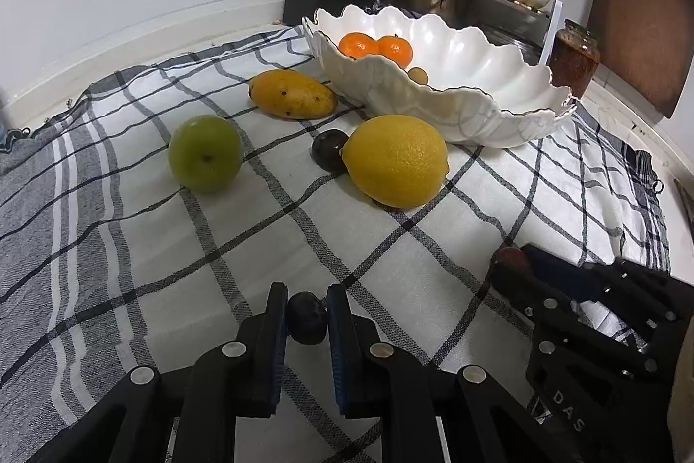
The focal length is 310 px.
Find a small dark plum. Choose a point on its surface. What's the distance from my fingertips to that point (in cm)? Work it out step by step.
Where the fingertips would meet: pixel (306, 294), depth ≈ 13.1 cm
Small dark plum: pixel (307, 325), depth ≈ 11.0 cm
Ahead = object depth - fingertip depth = 11.0 - 13.1 = -2.1 cm
Right of the fingertips ≈ 0.0 cm
Down from the fingertips ≈ 0.7 cm
Distance = √(ahead² + right² + down²) = √((-2.1)² + 0.0² + 0.7²) = 2.2 cm
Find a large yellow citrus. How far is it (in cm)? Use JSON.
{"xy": [396, 159], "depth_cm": 15.4}
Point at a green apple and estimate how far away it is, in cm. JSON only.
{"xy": [205, 153], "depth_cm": 16.8}
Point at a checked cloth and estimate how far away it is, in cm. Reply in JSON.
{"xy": [222, 255], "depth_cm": 16.1}
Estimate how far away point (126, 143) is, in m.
0.233
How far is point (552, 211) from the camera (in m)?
0.188
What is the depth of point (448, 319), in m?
0.137
